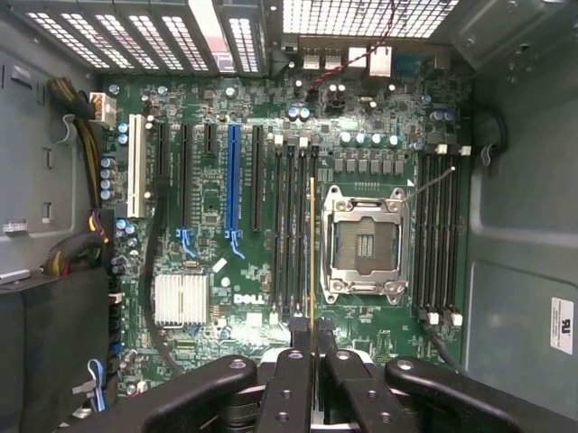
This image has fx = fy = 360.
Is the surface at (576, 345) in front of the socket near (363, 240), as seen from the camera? yes
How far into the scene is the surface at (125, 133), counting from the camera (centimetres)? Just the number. 30.3
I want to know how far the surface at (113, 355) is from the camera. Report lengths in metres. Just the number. 0.307
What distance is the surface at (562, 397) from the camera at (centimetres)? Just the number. 20.7
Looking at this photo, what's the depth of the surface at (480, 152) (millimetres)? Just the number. 303
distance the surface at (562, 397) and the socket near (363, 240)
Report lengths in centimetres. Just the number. 16.5
